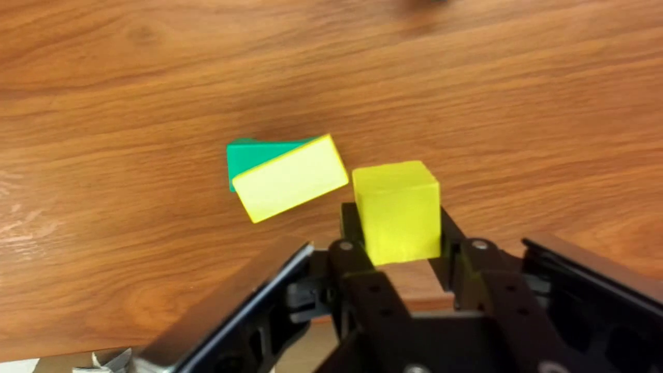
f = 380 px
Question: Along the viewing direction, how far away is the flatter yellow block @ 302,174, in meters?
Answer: 0.185m from the camera.

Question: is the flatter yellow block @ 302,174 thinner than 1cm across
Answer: nope

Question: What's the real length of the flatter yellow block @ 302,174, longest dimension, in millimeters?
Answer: Around 53mm long.

